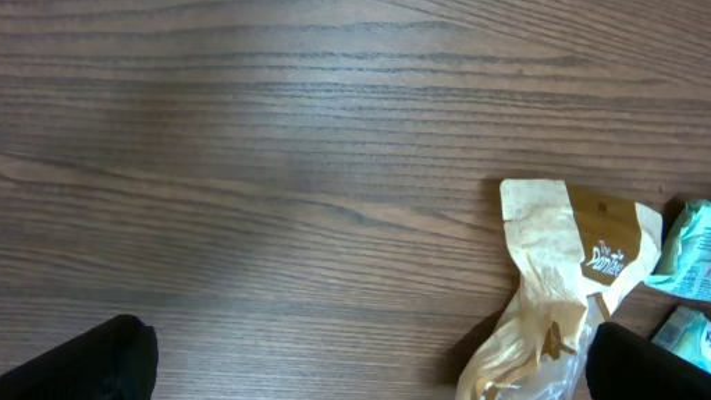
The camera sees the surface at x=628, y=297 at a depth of 0.358 m.
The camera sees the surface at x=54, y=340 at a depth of 0.269 m.
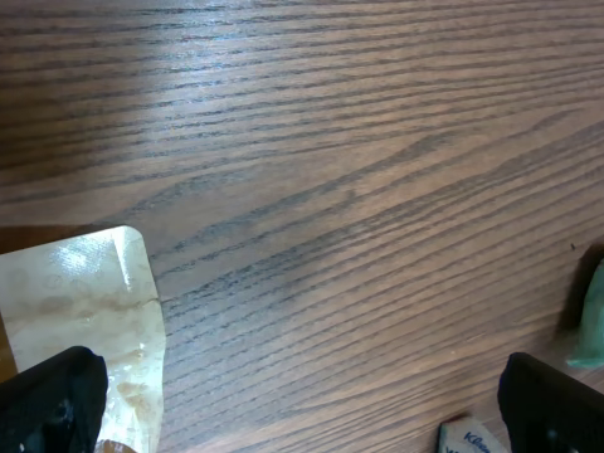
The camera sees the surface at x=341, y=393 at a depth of 0.204 m.
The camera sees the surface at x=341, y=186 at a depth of 0.164 m.
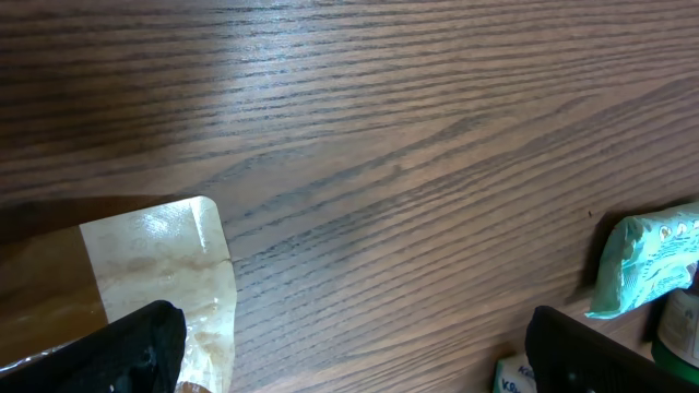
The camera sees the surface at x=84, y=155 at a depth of 0.119 m.
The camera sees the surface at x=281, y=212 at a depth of 0.153 m.
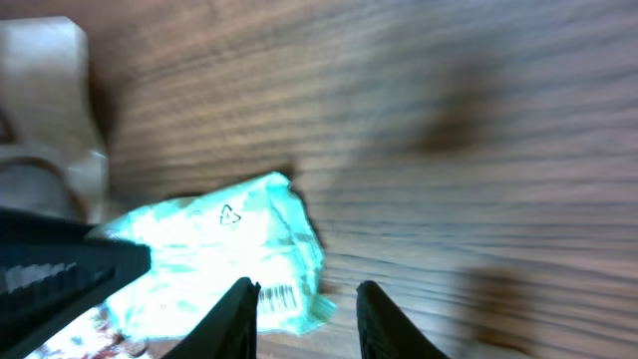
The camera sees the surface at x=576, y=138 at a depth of 0.105 m.
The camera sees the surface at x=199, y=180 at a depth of 0.165 m.
